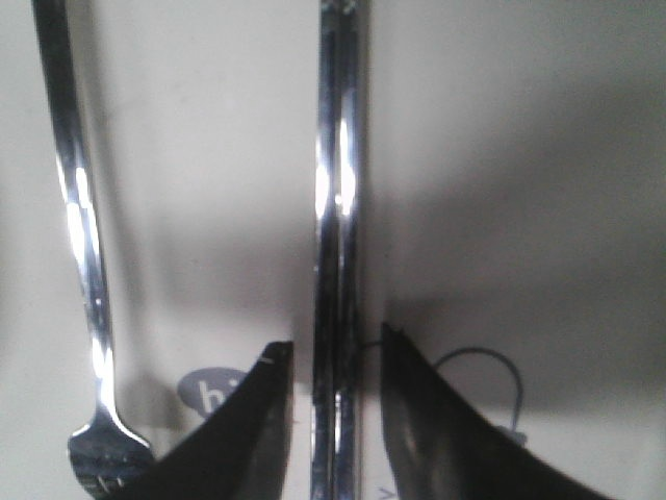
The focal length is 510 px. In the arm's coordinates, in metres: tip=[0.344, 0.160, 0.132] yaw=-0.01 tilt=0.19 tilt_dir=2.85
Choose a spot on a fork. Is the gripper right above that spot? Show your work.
Fork: pixel (109, 453)
Where the gripper would land: (348, 360)
Gap right in the image ≈ -0.060 m
Gap up in the image ≈ -0.025 m
Image right, in the arm's axes = (cos(yaw), sin(yaw)) = (cos(-0.01), sin(-0.01)) = (1.000, -0.010)
Image up, in the arm's axes = (-sin(yaw), cos(yaw)) = (0.010, 1.000)
Move = gap right × image right + gap up × image up = -0.060 × (1.000, -0.010) + (-0.025) × (0.010, 1.000) = (-0.060, -0.024) m
Goal = tip + move = (0.344, 0.160) + (-0.060, -0.024) = (0.284, 0.136) m
Length of the move = √((-0.060)² + (-0.024)²) = 0.065 m
Lined up (within 0.02 m)? 0.065 ≥ 0.02, so no
